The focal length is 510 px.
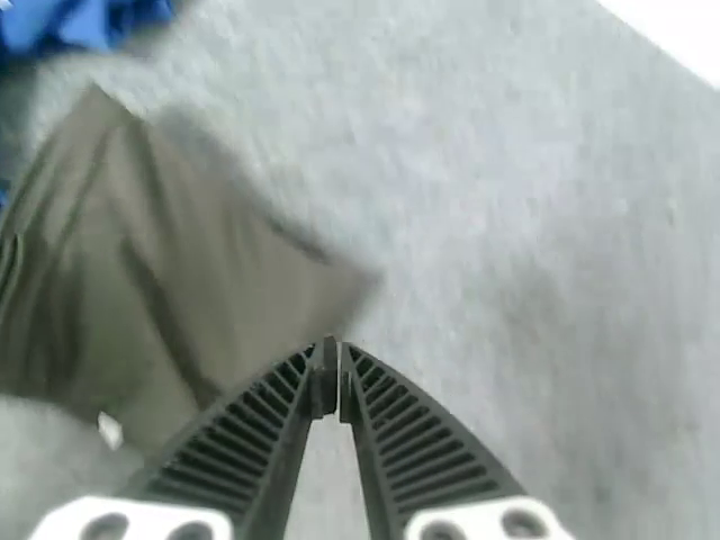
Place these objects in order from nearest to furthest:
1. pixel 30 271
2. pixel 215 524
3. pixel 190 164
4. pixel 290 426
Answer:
pixel 215 524 < pixel 290 426 < pixel 30 271 < pixel 190 164

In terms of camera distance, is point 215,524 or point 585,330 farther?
point 585,330

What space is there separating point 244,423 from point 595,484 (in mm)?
259

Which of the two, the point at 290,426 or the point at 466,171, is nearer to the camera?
the point at 290,426

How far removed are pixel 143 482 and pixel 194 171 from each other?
0.222m

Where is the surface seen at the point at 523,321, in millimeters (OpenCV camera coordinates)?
(88, 29, 292)

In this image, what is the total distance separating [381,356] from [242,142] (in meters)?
0.144

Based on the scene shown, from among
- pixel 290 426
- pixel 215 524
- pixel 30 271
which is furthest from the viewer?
pixel 30 271

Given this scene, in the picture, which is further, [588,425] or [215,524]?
[588,425]

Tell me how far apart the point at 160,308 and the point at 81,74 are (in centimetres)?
14.0

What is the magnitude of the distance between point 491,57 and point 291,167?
13.8cm

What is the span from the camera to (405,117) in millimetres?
298

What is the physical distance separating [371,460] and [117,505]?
0.137 ft

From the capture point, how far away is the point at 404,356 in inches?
11.20

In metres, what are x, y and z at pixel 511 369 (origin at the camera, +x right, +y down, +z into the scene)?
(0.080, 0.056, 0.289)

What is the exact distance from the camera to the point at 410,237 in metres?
0.290

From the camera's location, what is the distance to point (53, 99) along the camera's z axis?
279 mm

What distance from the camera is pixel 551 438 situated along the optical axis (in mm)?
287

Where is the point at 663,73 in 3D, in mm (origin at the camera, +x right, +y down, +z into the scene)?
(182, -123, 317)

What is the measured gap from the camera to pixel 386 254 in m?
0.288

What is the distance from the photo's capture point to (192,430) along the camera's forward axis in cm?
9.3

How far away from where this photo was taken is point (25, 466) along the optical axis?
0.855 ft

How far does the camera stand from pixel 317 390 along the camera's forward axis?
12.0cm
